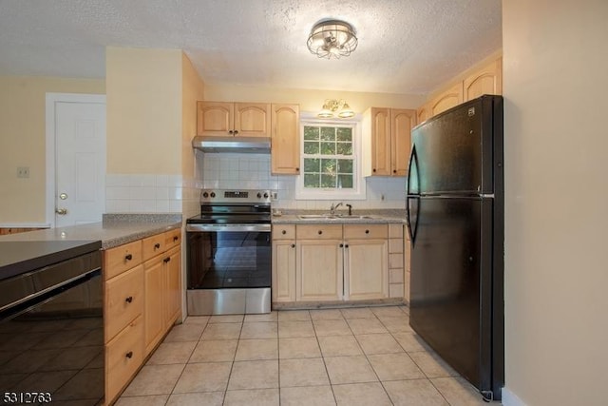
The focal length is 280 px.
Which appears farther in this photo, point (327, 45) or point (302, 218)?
point (302, 218)

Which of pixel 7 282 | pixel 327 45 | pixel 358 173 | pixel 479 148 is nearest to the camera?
pixel 7 282

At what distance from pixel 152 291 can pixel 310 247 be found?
1384mm

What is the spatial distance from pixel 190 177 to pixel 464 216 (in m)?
2.30

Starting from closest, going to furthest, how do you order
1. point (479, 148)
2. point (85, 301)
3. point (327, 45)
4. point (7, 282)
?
point (7, 282) < point (85, 301) < point (479, 148) < point (327, 45)

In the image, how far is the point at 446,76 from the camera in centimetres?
297

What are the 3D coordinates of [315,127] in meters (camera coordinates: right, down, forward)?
(0.14, -0.92, 3.41)

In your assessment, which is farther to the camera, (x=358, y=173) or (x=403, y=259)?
(x=358, y=173)

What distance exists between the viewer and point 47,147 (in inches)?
114

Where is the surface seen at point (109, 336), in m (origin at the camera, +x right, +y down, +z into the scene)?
(-0.97, 0.66, 1.39)

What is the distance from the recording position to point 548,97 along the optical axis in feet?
4.07

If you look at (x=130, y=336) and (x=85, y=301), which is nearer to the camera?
(x=85, y=301)

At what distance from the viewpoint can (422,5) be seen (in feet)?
6.04

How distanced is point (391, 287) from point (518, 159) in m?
1.81

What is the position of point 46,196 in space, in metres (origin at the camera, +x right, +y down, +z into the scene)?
(-2.69, -0.07, 2.91)

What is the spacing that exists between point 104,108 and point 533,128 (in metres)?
3.68

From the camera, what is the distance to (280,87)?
10.6ft

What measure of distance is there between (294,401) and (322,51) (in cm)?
245

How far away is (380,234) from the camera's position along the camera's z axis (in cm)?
282

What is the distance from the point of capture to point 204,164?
316cm

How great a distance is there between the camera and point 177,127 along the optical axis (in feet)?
7.95

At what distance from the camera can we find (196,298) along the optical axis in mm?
2586

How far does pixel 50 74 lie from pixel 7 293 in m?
3.06
